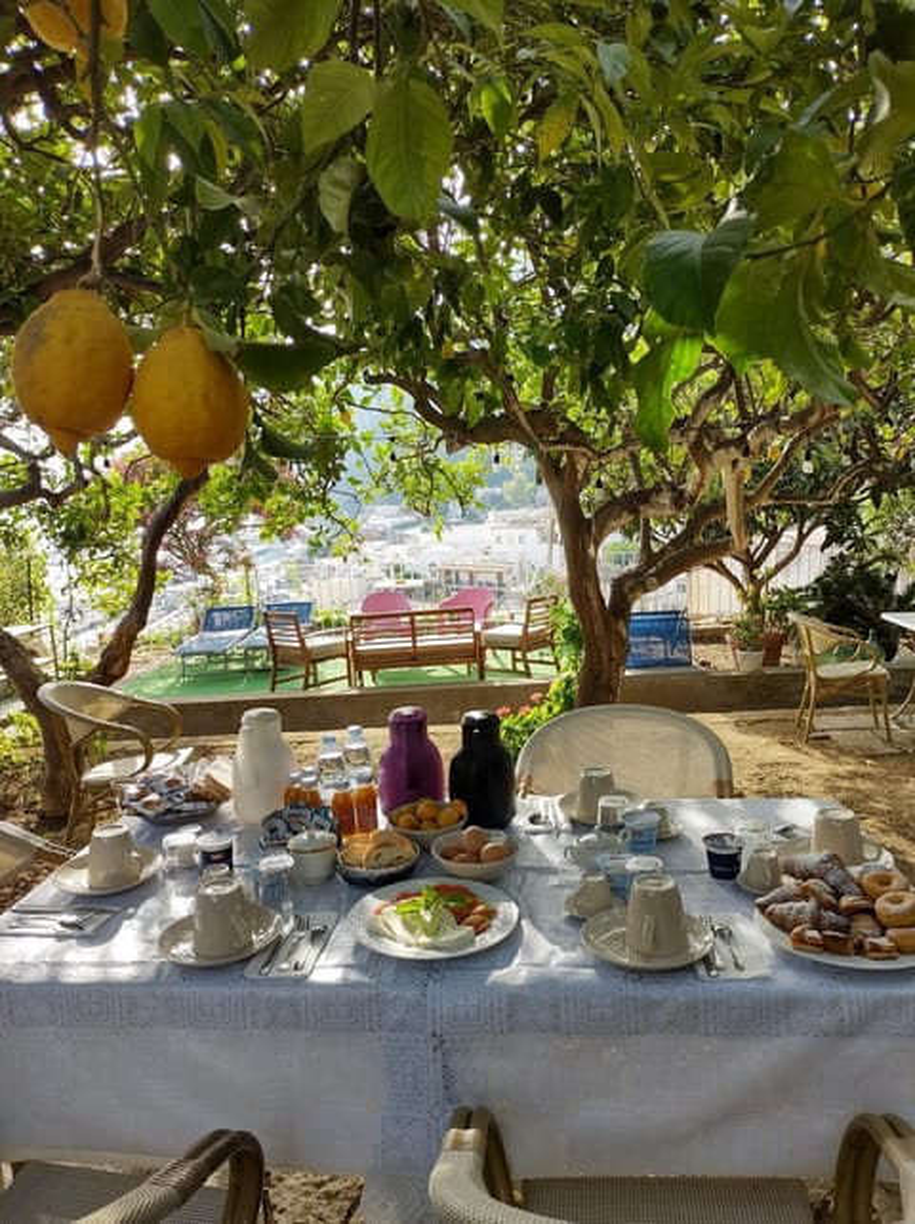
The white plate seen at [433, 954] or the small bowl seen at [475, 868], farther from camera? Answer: That's the small bowl.
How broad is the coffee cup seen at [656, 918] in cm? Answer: 8 cm
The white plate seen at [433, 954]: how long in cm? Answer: It measures roughly 24 cm.
